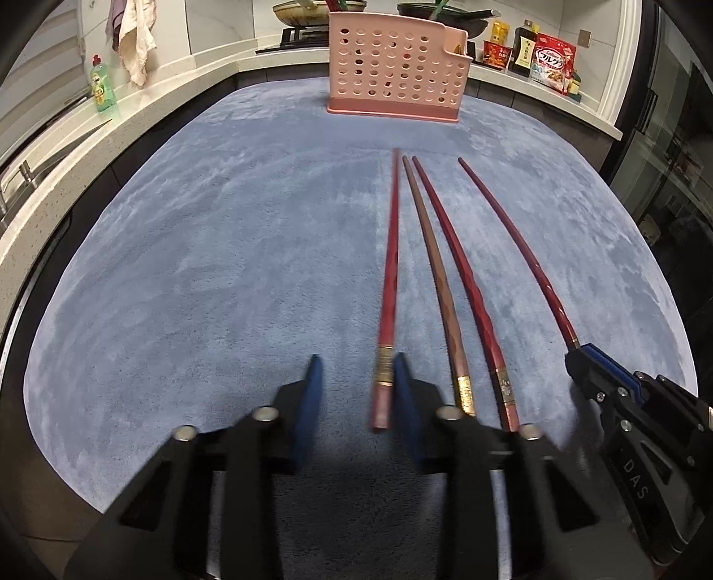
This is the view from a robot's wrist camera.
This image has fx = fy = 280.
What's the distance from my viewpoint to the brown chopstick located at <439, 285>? Roughly 151 millimetres.
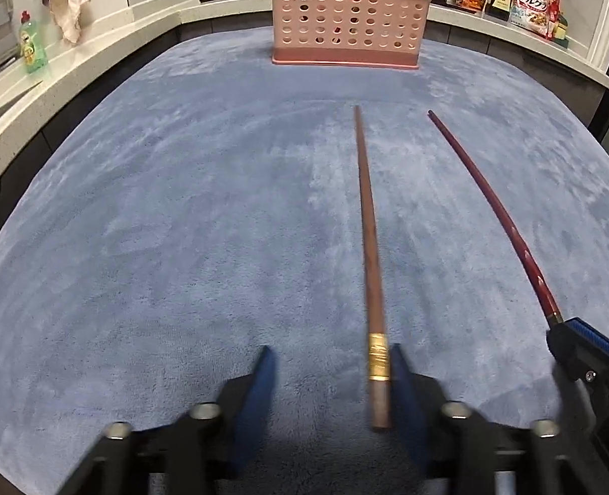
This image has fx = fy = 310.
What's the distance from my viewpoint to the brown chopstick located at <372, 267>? Roughly 147 millimetres.
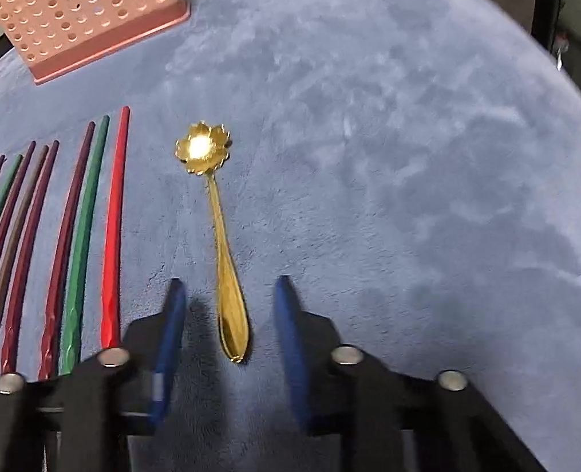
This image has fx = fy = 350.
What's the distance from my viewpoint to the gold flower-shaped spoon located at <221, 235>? Roughly 149 millimetres.
